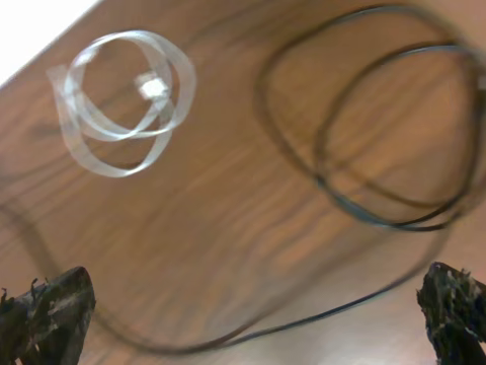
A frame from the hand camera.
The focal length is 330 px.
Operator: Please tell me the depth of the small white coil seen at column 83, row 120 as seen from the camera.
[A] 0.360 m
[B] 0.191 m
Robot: A
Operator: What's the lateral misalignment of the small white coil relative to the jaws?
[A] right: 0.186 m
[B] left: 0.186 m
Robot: B
